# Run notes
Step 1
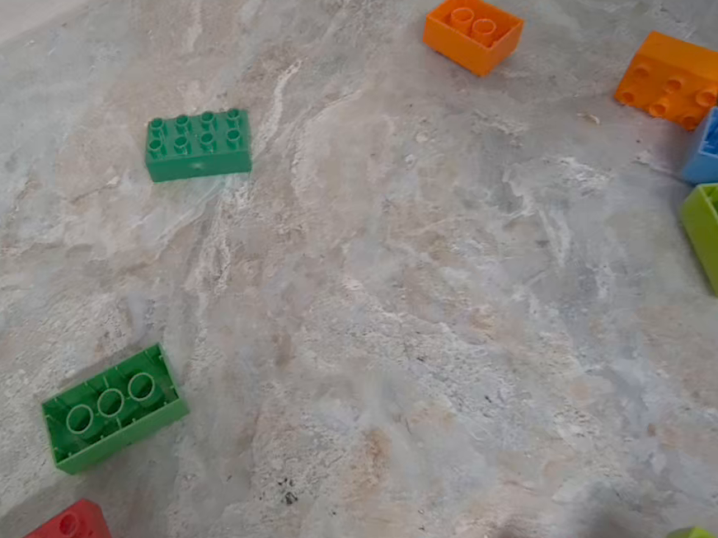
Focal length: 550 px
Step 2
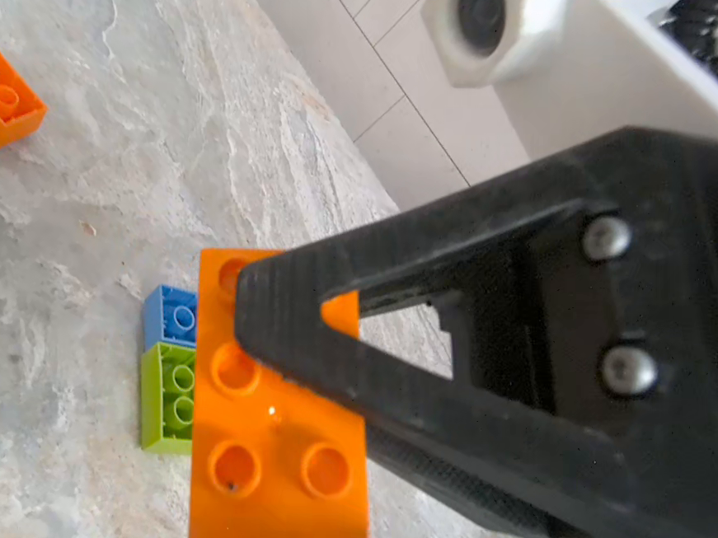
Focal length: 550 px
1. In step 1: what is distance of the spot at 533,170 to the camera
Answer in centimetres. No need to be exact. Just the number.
33
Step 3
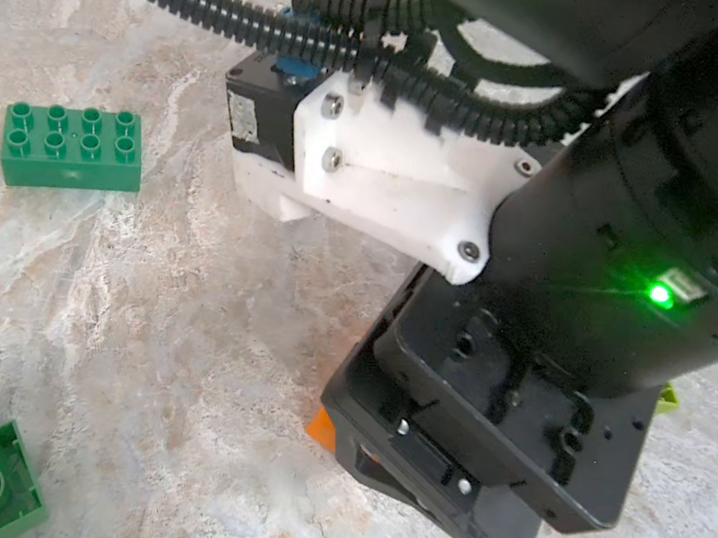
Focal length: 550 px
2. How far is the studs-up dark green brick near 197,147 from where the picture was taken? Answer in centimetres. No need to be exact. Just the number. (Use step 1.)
31
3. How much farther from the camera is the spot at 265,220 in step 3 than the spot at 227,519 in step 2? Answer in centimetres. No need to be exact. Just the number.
18
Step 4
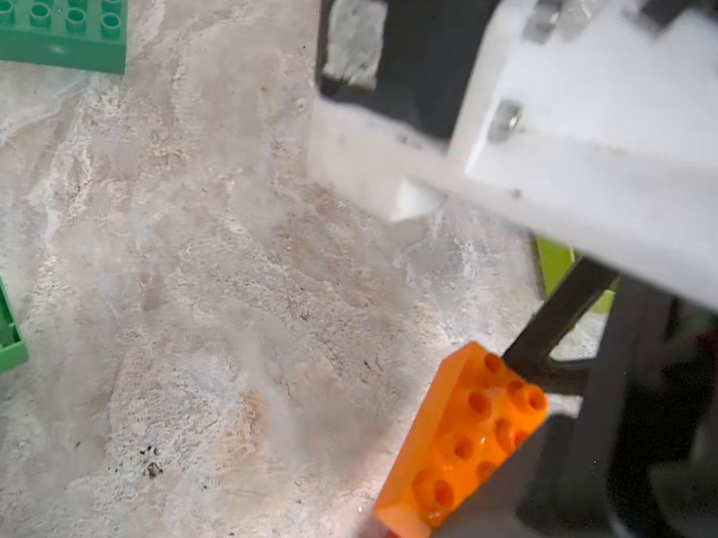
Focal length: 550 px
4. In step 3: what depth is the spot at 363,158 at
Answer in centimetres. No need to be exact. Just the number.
15
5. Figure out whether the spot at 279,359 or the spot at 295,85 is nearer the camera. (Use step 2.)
spot at 279,359
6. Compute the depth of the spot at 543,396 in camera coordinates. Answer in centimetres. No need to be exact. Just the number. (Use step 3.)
15
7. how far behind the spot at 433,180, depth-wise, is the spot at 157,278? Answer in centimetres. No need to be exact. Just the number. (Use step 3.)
9
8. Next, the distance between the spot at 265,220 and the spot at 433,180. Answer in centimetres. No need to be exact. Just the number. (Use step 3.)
14
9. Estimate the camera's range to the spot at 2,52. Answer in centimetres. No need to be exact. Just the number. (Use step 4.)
23
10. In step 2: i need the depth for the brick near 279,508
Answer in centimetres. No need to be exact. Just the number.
10
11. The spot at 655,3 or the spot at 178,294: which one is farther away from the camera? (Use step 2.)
spot at 178,294
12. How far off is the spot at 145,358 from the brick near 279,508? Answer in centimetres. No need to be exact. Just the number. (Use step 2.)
20
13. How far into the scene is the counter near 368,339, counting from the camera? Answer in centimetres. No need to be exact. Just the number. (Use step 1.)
28
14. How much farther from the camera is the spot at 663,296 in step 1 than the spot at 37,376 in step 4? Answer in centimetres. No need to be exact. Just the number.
11
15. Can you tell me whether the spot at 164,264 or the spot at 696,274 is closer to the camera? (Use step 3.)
spot at 696,274
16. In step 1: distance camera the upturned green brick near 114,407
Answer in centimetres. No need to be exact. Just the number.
25
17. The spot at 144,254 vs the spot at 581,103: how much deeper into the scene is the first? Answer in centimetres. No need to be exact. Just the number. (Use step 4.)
13
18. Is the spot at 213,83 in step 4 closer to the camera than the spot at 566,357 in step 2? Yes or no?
No.
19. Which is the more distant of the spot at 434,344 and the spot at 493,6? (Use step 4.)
spot at 434,344
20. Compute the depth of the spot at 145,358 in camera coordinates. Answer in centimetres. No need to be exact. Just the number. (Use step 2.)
27
